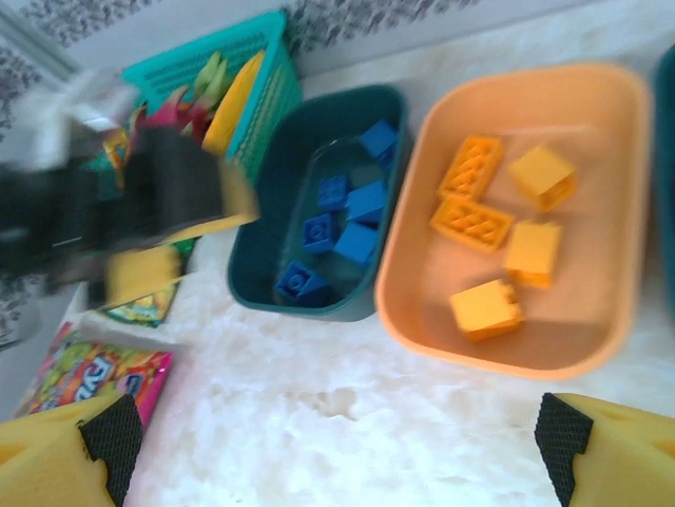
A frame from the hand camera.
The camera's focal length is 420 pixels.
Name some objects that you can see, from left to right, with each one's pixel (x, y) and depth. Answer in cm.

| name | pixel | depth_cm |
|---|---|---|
| colorful candy bag | [73, 370] | 49.2 |
| turquoise plastic basket | [276, 90] | 50.2 |
| blue toy brick | [299, 284] | 39.5 |
| dark teal plastic bin | [317, 139] | 49.8 |
| blue toy brick | [321, 233] | 42.5 |
| blue toy brick | [333, 191] | 44.5 |
| blue toy brick | [357, 243] | 38.7 |
| blue toy brick | [365, 204] | 40.1 |
| blue toy brick | [380, 141] | 42.7 |
| orange toy brick | [474, 165] | 37.3 |
| orange toy brick | [483, 228] | 34.5 |
| orange toy brick | [490, 308] | 30.2 |
| orange toy brick | [532, 248] | 30.6 |
| orange toy brick | [546, 180] | 32.2 |
| orange plastic bin | [598, 117] | 33.9 |

